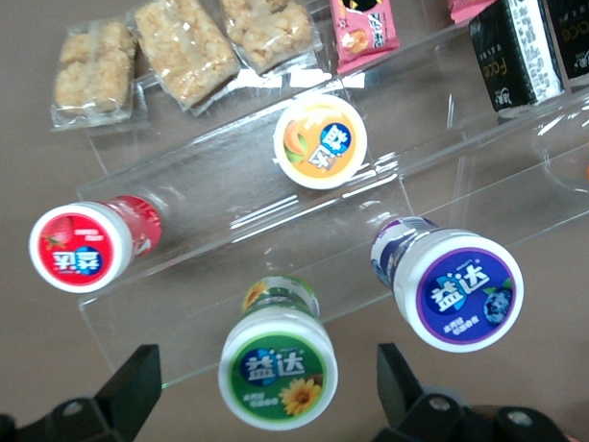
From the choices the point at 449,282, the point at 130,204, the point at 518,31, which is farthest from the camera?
the point at 130,204

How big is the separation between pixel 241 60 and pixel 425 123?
19.6cm

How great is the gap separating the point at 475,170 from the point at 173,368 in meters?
0.341

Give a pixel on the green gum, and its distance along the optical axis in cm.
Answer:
[279,367], 16.7 cm

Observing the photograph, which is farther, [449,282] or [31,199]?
[31,199]

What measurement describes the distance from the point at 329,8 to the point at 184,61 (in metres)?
0.151

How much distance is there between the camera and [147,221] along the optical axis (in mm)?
279

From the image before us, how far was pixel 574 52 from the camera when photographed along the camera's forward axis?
270mm

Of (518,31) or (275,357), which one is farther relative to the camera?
(518,31)

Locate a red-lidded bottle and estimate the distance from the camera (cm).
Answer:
(83, 247), 22.0 cm

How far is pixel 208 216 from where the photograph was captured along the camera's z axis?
0.389 m

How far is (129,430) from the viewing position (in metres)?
0.113

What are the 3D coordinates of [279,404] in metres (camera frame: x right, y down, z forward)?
(-0.007, 0.084, 0.170)

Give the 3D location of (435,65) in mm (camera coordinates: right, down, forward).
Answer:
(143, -158, 373)

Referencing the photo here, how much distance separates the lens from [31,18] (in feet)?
1.193

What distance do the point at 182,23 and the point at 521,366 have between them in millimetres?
507

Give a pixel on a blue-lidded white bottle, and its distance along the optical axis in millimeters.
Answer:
[459, 290], 163 millimeters

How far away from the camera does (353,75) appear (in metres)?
0.371

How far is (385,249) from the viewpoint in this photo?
0.218 metres

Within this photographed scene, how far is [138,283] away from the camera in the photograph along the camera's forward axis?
0.248 m
